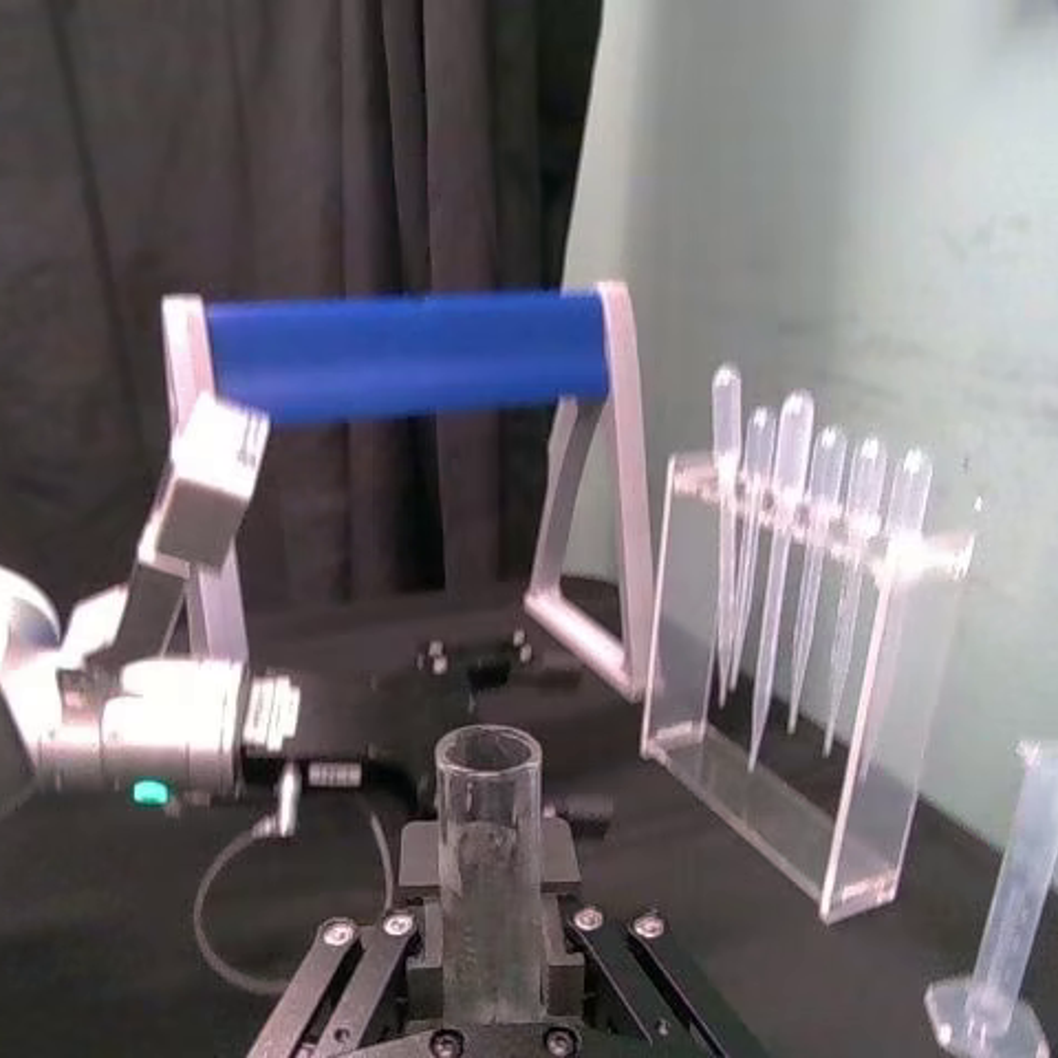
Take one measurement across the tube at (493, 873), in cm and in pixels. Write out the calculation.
True size ≈ 1.6 cm
Edges: (441, 873), (538, 873)
Apparent size = 538 - 441 = 97 px
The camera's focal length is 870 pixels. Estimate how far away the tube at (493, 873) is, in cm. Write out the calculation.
Distance = focal length × true size / apparent size = 870 × 1.6 / 97 = 14.4 cm
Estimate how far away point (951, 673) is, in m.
0.816
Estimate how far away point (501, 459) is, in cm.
94.2
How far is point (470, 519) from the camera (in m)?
0.968
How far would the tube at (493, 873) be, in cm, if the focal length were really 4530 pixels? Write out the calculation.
Distance = focal length × true size / apparent size = 4530 × 1.6 / 97 = 74.7 cm
